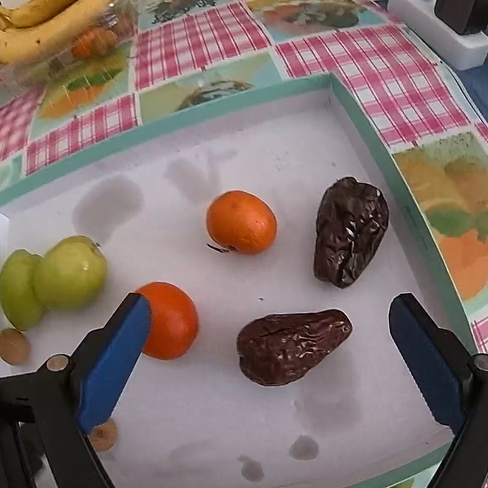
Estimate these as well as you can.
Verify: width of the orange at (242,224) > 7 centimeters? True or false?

false

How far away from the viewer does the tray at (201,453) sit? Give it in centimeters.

13.1 centimeters

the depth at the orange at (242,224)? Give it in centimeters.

15.1 centimeters

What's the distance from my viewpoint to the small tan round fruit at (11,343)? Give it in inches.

5.6 inches

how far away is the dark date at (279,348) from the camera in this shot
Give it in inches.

5.0 inches

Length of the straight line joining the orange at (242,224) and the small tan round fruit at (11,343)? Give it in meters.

0.175 meters

